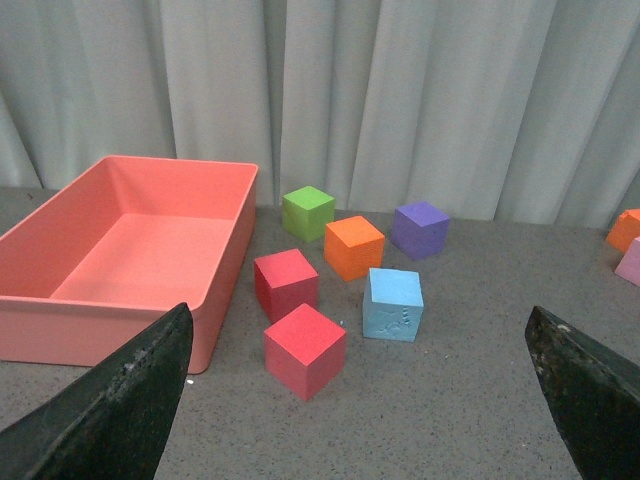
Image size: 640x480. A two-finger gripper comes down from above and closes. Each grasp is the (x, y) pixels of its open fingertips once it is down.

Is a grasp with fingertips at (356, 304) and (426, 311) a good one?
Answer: Yes

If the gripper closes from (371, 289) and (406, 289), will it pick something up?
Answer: No

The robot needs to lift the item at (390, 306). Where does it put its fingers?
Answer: [[358, 292], [428, 322]]

